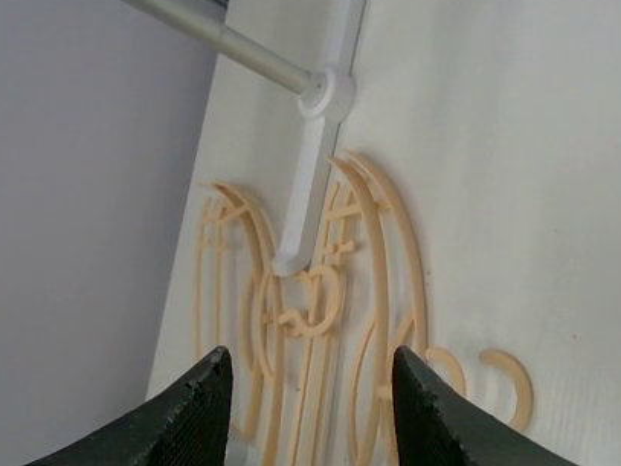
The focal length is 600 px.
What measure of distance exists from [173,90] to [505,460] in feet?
2.916

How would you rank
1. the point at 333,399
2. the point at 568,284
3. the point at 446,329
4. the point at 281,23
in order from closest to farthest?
1. the point at 568,284
2. the point at 446,329
3. the point at 333,399
4. the point at 281,23

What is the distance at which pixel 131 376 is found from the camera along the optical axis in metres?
0.848

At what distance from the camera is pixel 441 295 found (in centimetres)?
44.3

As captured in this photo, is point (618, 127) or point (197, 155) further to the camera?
point (197, 155)

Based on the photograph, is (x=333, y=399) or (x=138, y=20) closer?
(x=333, y=399)

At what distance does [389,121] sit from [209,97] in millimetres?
396

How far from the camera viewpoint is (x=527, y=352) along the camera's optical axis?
0.377 metres

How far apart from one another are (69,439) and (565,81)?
0.736m

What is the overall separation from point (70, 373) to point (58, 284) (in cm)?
12.1

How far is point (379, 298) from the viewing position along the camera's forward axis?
0.485 meters

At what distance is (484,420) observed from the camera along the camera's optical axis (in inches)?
3.78

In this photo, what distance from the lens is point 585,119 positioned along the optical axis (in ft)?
1.281

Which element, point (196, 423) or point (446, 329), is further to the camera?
point (446, 329)

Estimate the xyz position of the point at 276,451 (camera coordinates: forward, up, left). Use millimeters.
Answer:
(544, -203, 31)

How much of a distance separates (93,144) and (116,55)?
13.1 centimetres

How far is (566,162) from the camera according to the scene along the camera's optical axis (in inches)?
15.45

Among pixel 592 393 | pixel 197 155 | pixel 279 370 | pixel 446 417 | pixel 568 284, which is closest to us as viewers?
pixel 446 417

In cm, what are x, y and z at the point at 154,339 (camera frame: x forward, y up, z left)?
(86.7, -15.6, 22.6)

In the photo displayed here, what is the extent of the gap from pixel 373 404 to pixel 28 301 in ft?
1.695

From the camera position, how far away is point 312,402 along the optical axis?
1.713ft

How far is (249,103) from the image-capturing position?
2.499 feet

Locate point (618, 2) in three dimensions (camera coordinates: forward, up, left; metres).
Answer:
(0.395, 0.151, -0.202)
